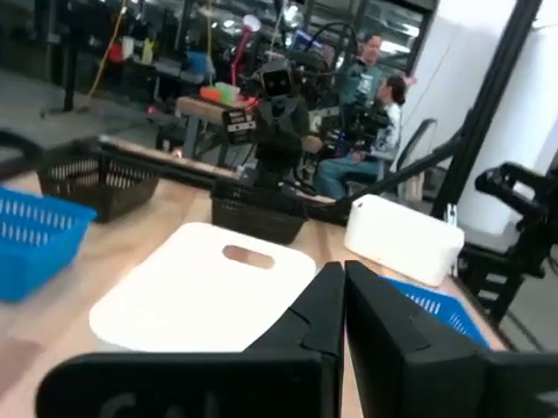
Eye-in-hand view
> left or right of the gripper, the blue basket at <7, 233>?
Left.
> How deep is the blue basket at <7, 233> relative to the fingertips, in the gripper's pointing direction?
Approx. 0.266 m.
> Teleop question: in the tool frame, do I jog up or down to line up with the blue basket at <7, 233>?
Down.
